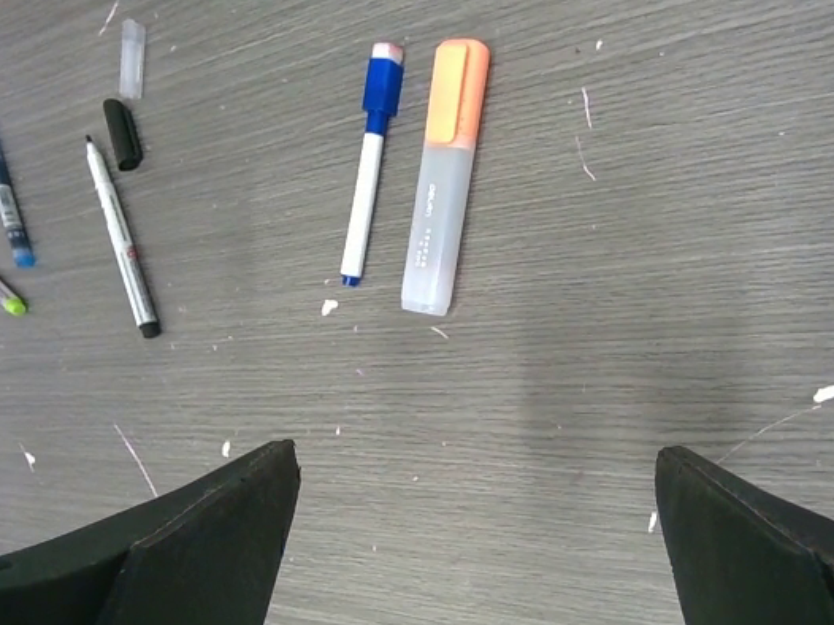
If the photo is rotated 90 degrees clockwise, which ends up farther right: the green pen seen at (10, 300) or the blue-capped pen seen at (384, 78)?
[1] the blue-capped pen
[2] the green pen
1
Assuming identical actual sizes, which would cover more pixels: the blue-capped pen seen at (384, 78) or the blue pen seen at (10, 221)?
[1] the blue pen
[2] the blue-capped pen
2
If each object's y is its pixel distance from the top edge of the image, which is farther from zero, the blue-capped pen seen at (384, 78) or the green pen seen at (10, 300)?
[1] the green pen
[2] the blue-capped pen
1
Does the green pen seen at (10, 300) sit sideways between the blue-capped pen seen at (384, 78) and the image's right edge?
[1] yes
[2] no
2
